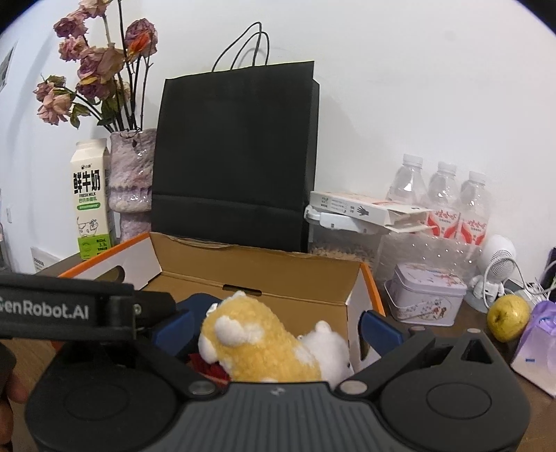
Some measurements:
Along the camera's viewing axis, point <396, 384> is 5cm out.
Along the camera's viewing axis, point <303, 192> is 33cm out.
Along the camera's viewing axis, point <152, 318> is 11cm out.
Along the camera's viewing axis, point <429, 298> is 30cm out.
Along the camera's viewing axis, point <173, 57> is 41cm out.
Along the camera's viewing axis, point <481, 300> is 35cm out.
